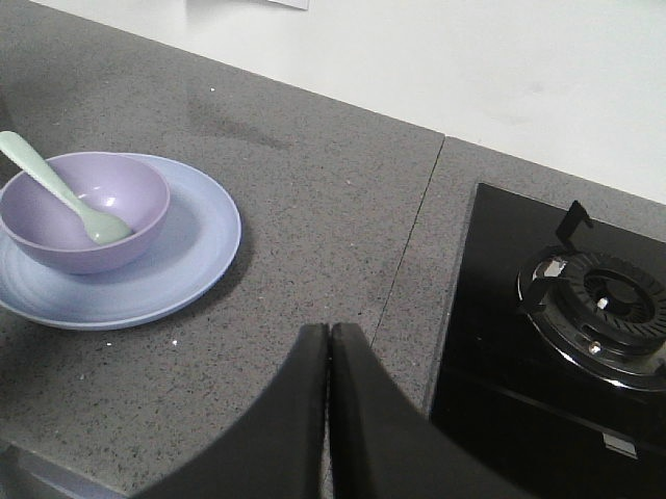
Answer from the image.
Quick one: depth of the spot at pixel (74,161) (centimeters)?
47.4 centimeters
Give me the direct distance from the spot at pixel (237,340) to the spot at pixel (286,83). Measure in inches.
18.4 inches
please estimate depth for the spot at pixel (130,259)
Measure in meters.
0.420 meters
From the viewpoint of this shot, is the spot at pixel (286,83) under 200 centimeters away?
yes
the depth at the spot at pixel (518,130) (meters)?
0.700 meters
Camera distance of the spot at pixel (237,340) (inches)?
16.5 inches
